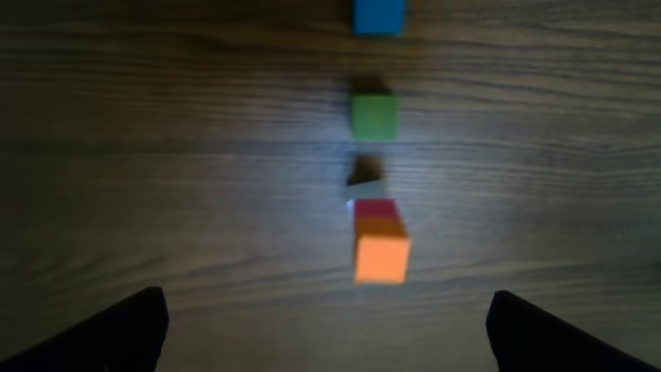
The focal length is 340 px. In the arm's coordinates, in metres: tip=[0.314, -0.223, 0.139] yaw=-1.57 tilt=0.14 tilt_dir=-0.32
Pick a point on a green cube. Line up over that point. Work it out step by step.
Green cube: at (375, 107)
Going straight down, the gripper lands at: (327, 170)
Gap right in the picture ≈ 0.028 m
Gap up in the picture ≈ 0.046 m
Picture right, in the arm's axes = (cos(yaw), sin(yaw)) = (cos(-1.57), sin(-1.57)) = (0.001, -1.000)
Picture up, in the arm's axes = (-sin(yaw), cos(yaw)) = (1.000, 0.001)
Move = gap right × picture right + gap up × picture up = 0.028 × (0.001, -1.000) + 0.046 × (1.000, 0.001) = (0.046, -0.028) m
Goal = tip + move = (0.314, -0.223) + (0.046, -0.028) = (0.360, -0.251) m
Length of the move = √(0.046² + (-0.028)²) = 0.054 m
Lined up to begin with (within 0.02 m)? 0.054 ≥ 0.02, so no
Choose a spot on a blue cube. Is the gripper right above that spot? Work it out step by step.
Blue cube: at (373, 24)
Going straight down, the gripper lands at: (327, 170)
Gap right in the picture ≈ 0.025 m
Gap up in the picture ≈ 0.089 m
Picture right, in the arm's axes = (cos(yaw), sin(yaw)) = (cos(-1.57), sin(-1.57)) = (0.001, -1.000)
Picture up, in the arm's axes = (-sin(yaw), cos(yaw)) = (1.000, 0.001)
Move = gap right × picture right + gap up × picture up = 0.025 × (0.001, -1.000) + 0.089 × (1.000, 0.001) = (0.089, -0.025) m
Goal = tip + move = (0.314, -0.223) + (0.089, -0.025) = (0.403, -0.248) m
Length of the move = √(0.089² + (-0.025)²) = 0.092 m
Lined up (within 0.02 m)? 0.092 ≥ 0.02, so no
